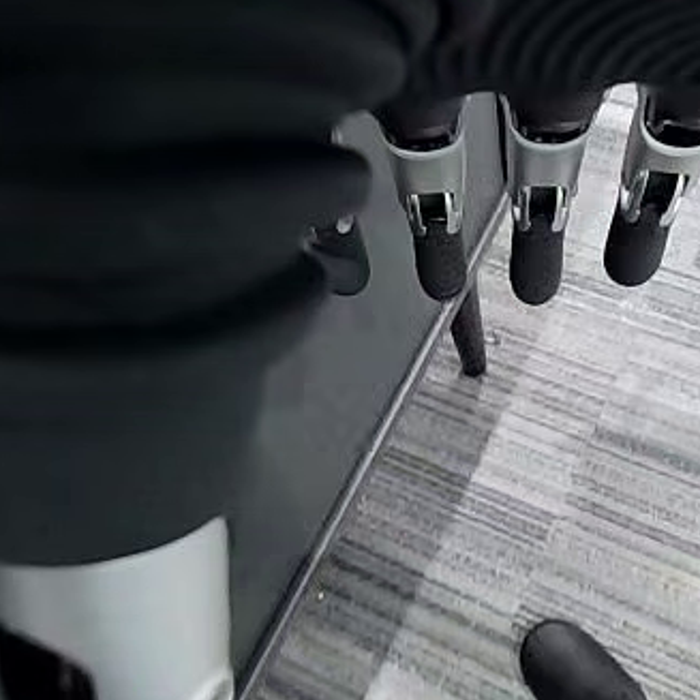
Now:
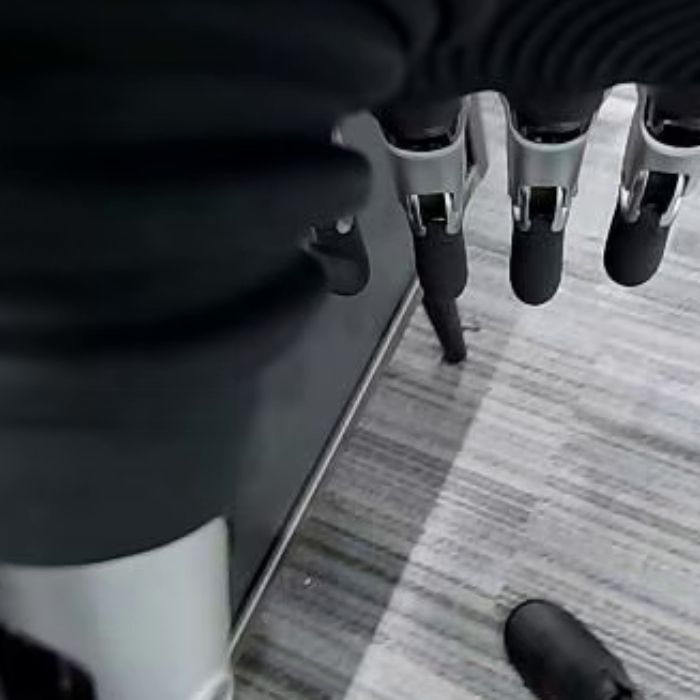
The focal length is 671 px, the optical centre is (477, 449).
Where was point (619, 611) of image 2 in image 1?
[637, 633]
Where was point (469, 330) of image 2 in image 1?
[490, 344]
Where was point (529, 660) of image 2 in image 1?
[546, 682]
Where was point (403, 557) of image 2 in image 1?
[418, 573]
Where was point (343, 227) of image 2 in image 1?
on the gripper
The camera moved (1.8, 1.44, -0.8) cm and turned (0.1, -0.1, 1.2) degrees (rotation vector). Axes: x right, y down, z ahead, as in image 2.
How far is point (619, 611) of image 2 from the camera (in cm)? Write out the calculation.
Match in image 1: (637, 633)
Lens distortion: small
Without the rotation = (637, 633) rotated by (-0.1, 0.1, -1.2) degrees = (642, 631)
Parallax in x = 642 - 619 = 23 px
Pixels from centre = 642 - 477 = 165 px
Depth = (focal length * move right - pixels from centre * move ahead) / parallax = (671 * 1.8 - 165 * (-0.8)) / 23 = (1207.8 - (-132)) / 23 = 1339.8 / 23 = 58.3 cm
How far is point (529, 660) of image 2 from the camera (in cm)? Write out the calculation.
Match in image 1: (546, 682)
Lens distortion: small
Without the rotation = (546, 682) rotated by (-0.1, 0.1, -1.2) degrees = (552, 682)
Parallax in x = 552 - 529 = 23 px
Pixels from centre = 552 - 477 = 75 px
Depth = (focal length * move right - pixels from centre * move ahead) / parallax = (671 * 1.8 - 75 * (-0.8)) / 23 = (1207.8 - (-60)) / 23 = 1267.8 / 23 = 55.1 cm
